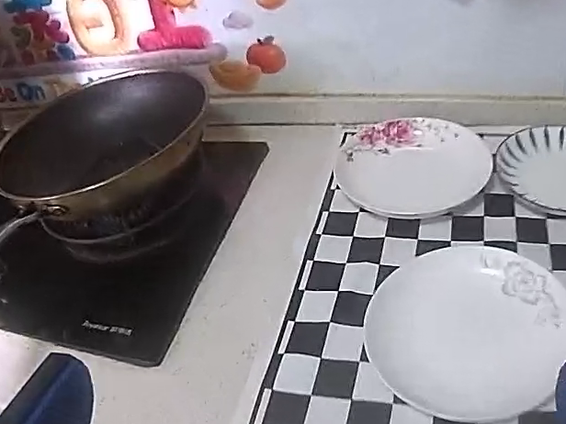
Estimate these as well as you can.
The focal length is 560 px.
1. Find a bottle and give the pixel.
This photo doesn't show any bottle.
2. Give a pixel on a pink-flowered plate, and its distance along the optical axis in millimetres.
<410, 166>, 784 mm
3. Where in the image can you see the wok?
<100, 152>
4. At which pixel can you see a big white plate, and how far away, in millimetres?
<472, 334>, 556 mm
